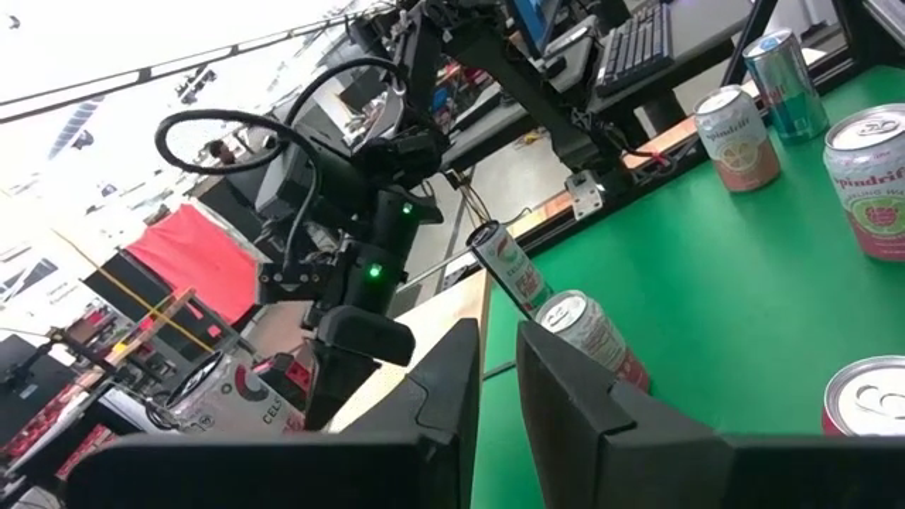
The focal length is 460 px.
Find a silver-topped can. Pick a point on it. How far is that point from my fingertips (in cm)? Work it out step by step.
Where the fingertips would meet: pixel (499, 338), depth ≈ 11.0 cm
Silver-topped can: pixel (774, 58), depth ≈ 53.5 cm
Forward = object depth − fingertip depth = 53.5 − 11.0 = 42.5 cm
Right of the fingertips ≈ 36.5 cm
Down from the fingertips ≈ -25.5 cm
Distance = √(forward² + right² + down²) = √(42.5² + 36.5² + (-25.5)²) = 61.6 cm
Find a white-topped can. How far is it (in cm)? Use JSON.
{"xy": [573, 317], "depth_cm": 41.4}
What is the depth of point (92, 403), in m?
2.75
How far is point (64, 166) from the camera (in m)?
4.17
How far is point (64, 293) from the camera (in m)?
4.07
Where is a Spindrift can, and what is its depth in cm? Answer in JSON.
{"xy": [498, 252], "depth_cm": 59.3}
